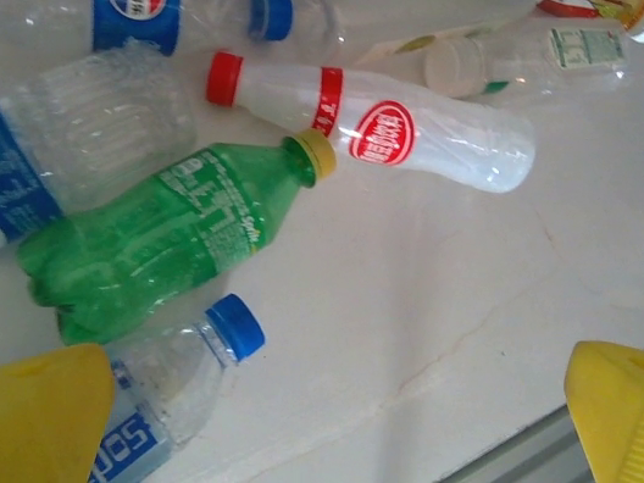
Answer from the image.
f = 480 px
If you number the objects in this photo along a horizontal line so that the red-capped white bottle at x=379, y=120 gets a larger number than the red cap at x=227, y=65, do you start counting from the right or left? Left
In a horizontally mirrored copy of this shot, the blue cap at x=236, y=325 sits on which side of the red-capped white bottle at x=379, y=120, right or left? Right
From the camera's perspective, should a hand pushing the red cap at x=227, y=65 sideways toward the gripper start on its right or left side? Left
